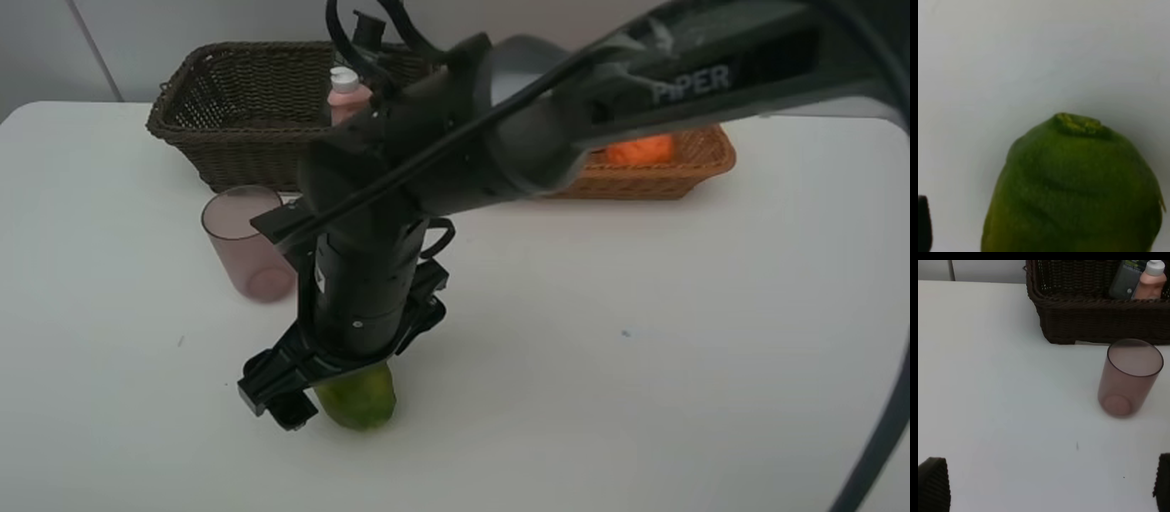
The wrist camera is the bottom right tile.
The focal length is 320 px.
**Could you tell me the width of the cup seen at (1129, 377)?**
About 64 mm.

**Distance from camera: which is greater, the dark basket seen at (1114, 317) or the cup seen at (1129, 377)?**
The dark basket.

**What's the span of the cup seen at (1129, 377) along its longest direction?**
About 107 mm.

**What's the depth of the pink bottle seen at (1149, 281) in this frame?**
About 493 mm.

